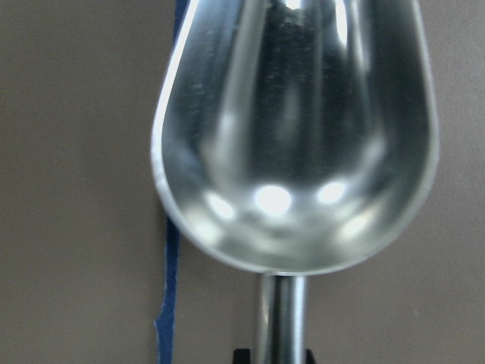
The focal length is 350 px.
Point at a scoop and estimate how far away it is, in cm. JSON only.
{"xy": [295, 136], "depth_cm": 14.1}
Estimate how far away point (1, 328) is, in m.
0.17
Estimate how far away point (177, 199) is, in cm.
13.6
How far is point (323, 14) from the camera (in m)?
0.14
